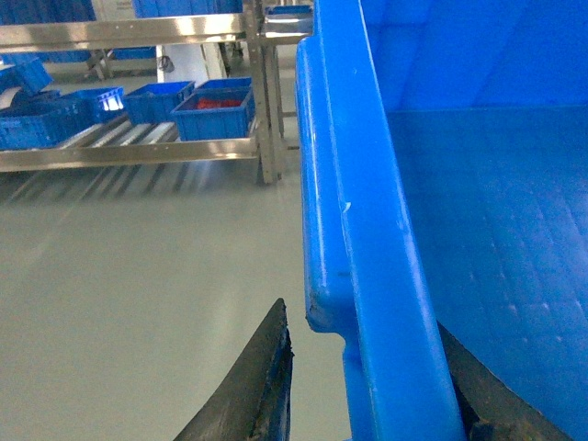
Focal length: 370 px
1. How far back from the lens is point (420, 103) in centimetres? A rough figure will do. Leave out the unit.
30
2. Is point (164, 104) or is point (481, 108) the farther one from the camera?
point (164, 104)
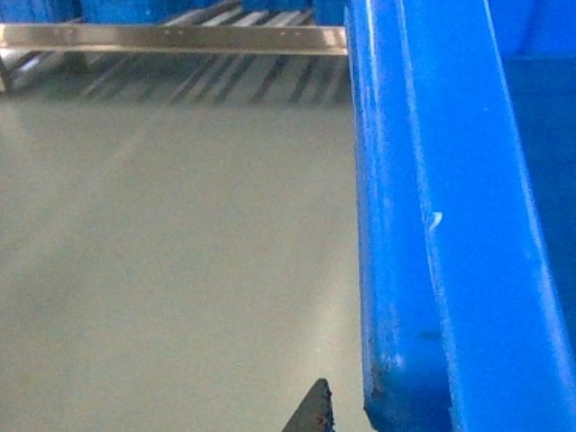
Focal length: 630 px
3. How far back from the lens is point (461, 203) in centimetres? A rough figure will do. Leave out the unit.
8
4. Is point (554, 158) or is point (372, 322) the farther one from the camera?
point (554, 158)
